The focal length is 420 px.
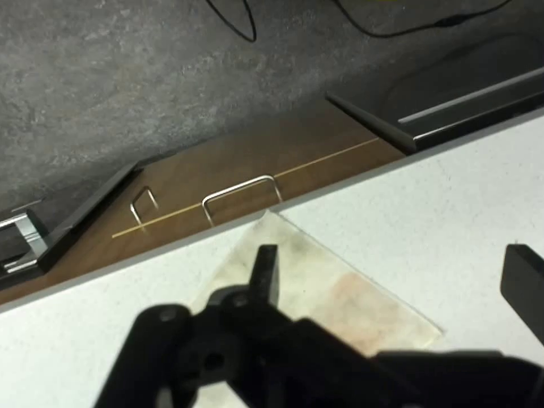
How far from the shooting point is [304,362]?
8.5 centimetres

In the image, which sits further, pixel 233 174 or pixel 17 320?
pixel 233 174

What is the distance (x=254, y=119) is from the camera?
1.298 metres

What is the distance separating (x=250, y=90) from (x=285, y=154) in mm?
587

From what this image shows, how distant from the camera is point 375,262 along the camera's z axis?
490 mm

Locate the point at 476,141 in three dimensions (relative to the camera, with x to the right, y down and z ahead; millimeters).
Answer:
(225, -68, 439)

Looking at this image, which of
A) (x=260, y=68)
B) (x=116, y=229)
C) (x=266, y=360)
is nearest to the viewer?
(x=266, y=360)

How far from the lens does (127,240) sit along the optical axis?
0.635 metres

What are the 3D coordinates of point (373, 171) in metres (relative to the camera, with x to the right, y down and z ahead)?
(0.116, -0.038, 0.470)

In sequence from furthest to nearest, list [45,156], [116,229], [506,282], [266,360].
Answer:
1. [45,156]
2. [116,229]
3. [506,282]
4. [266,360]

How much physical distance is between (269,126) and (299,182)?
53.8cm

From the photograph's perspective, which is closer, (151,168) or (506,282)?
(506,282)

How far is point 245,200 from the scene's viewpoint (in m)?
0.579

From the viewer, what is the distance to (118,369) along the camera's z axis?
9.3 cm

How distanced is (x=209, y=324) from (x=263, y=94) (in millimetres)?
1215

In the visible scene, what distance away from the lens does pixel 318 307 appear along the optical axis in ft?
1.672

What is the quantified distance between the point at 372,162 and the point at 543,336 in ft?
1.383

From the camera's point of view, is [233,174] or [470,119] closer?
[470,119]

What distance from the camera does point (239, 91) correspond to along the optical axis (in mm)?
1270

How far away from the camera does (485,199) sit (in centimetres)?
46.2

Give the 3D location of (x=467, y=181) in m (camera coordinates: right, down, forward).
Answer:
(0.221, -0.025, 0.454)

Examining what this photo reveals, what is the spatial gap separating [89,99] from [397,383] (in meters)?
1.373

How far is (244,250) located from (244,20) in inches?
36.62
